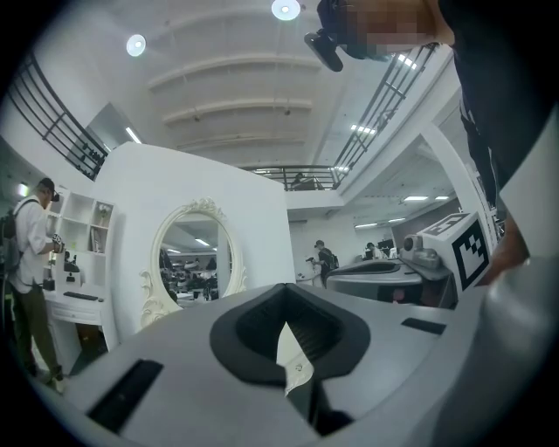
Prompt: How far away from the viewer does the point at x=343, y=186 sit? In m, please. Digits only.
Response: 3.10

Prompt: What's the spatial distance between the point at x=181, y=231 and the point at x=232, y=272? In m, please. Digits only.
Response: 0.42

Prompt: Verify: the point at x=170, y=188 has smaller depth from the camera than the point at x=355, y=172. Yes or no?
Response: Yes

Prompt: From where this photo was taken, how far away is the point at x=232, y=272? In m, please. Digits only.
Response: 0.81

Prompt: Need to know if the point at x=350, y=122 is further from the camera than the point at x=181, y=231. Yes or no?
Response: Yes

